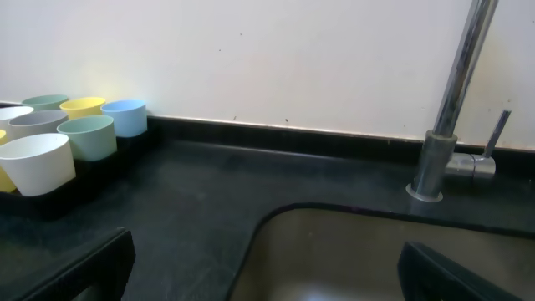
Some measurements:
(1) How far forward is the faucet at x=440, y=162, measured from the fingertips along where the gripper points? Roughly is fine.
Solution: 24 cm
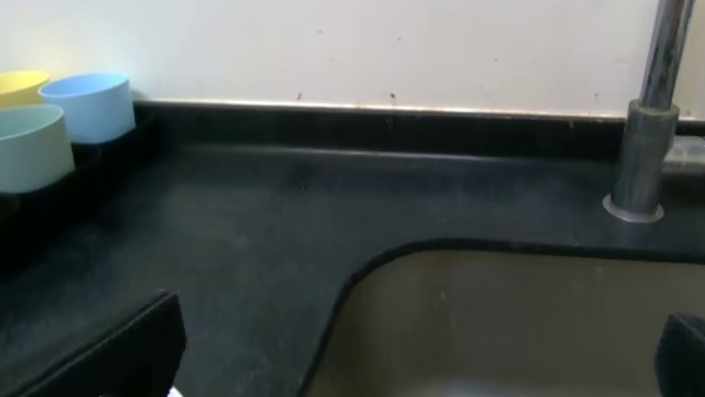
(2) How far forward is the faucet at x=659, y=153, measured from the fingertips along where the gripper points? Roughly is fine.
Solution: 26 cm
